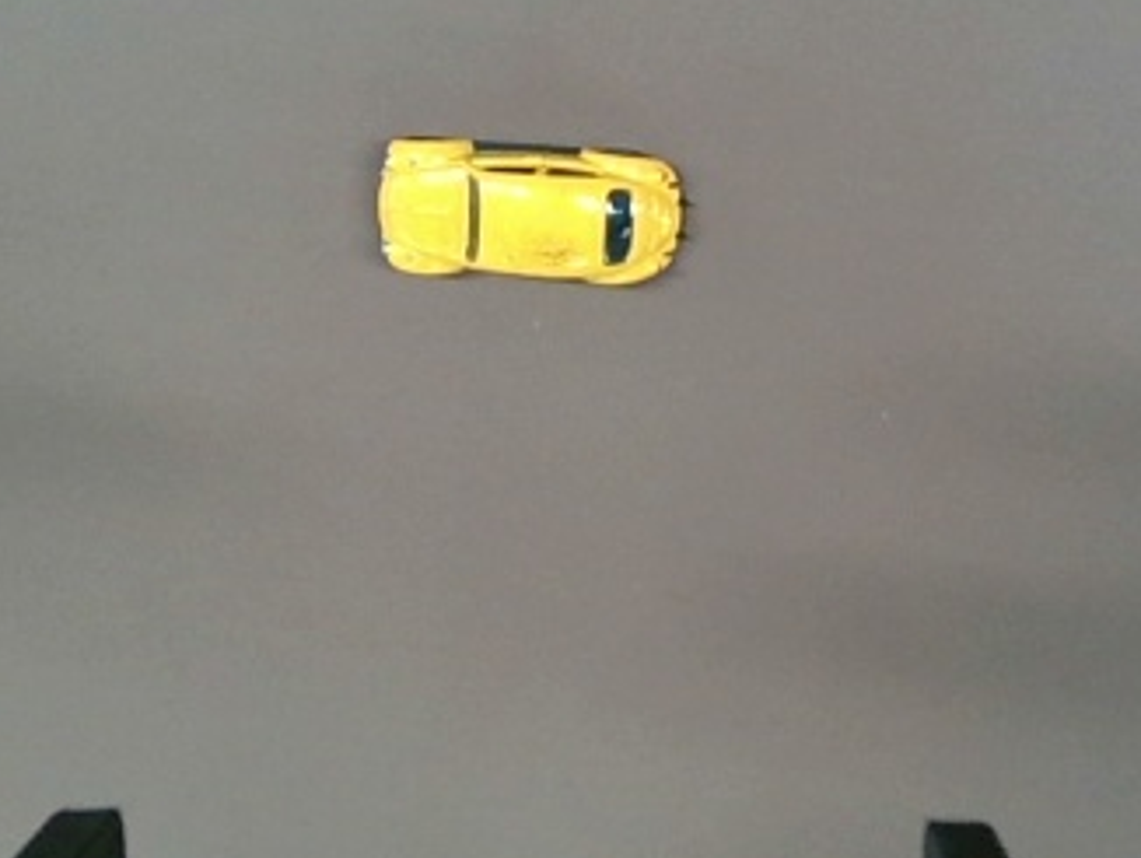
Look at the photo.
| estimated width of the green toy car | not in this picture |
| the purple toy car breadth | not in view |
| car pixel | [530, 211] |
